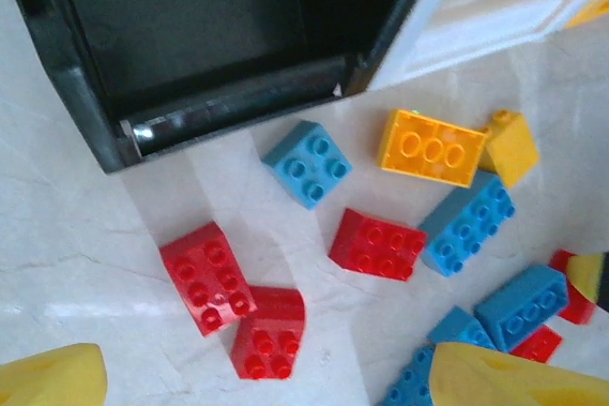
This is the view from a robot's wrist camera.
1. Measure the black bin at x=169, y=48 to the small red lego at x=267, y=344, straight line. In centimetres, please. Reply in plain English.
It comes to 15.4 centimeters.
2. Is the small red lego at x=267, y=344 more than 1 centimeter wide, edge to edge?
Yes
3. How far does the small red lego at x=267, y=344 extend at its longest, in centimetres? Reply in plain English.
I make the small red lego at x=267, y=344 about 5.1 centimeters.
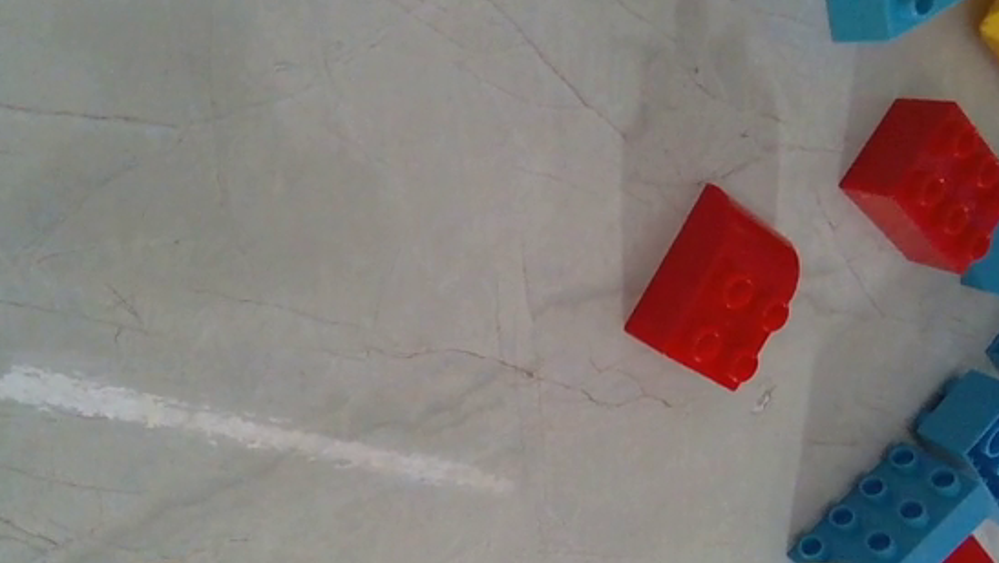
4. Is the red lego at x=715, y=302 more than 7 centimeters wide, edge to edge?
No
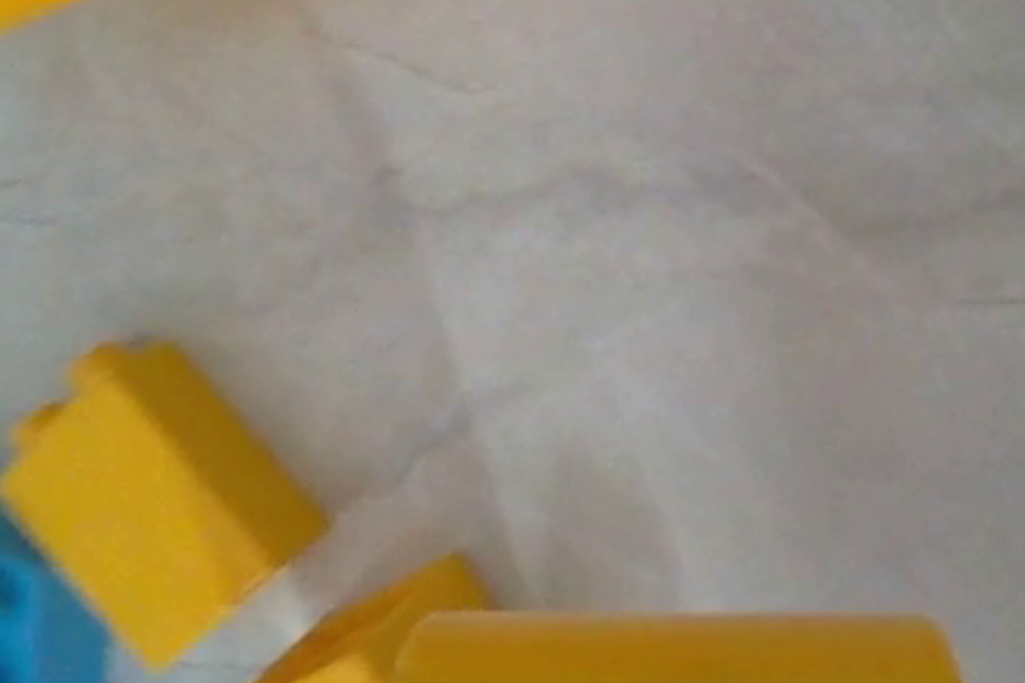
5. Is the yellow lego at x=139, y=484 more than 1.9 centimeters wide, edge to edge?
Yes
